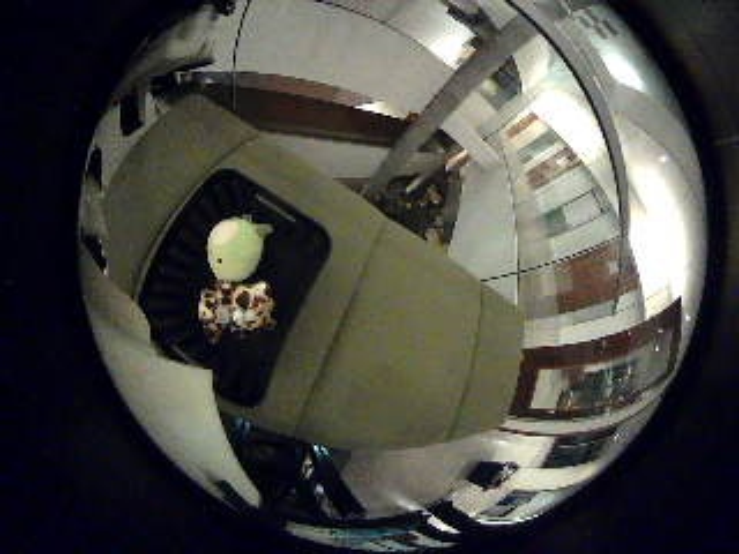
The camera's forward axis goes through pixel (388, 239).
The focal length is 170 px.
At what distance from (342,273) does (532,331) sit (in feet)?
7.561

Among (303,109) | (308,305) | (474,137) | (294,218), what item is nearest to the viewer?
(294,218)

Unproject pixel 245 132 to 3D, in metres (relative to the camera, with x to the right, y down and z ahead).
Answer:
(-0.509, -0.365, 0.431)

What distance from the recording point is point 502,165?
4022mm

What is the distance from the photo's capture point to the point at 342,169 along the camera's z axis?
4569 millimetres

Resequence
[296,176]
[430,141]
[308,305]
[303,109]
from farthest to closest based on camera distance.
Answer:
1. [430,141]
2. [303,109]
3. [296,176]
4. [308,305]

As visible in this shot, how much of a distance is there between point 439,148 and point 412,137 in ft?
5.478

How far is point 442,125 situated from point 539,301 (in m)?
4.488

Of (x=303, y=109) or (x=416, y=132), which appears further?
(x=416, y=132)

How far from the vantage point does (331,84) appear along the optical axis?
2841 mm

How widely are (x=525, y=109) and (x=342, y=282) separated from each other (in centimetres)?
701.0

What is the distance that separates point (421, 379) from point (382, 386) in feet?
0.464

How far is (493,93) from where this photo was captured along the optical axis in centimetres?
395.1

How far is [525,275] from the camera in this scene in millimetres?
2020

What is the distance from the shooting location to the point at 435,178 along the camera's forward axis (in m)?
6.004

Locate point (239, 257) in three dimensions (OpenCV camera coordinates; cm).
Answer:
(-28.0, 4.0, 25.3)

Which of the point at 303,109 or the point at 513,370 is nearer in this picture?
the point at 513,370

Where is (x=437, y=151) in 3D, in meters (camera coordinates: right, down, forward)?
(1.644, -2.926, 5.487)

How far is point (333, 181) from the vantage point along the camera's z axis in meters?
0.551

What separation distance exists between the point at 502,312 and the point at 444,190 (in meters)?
5.636

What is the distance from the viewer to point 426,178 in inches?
233.89

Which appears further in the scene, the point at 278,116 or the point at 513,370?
the point at 278,116

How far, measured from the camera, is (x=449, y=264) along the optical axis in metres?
0.685
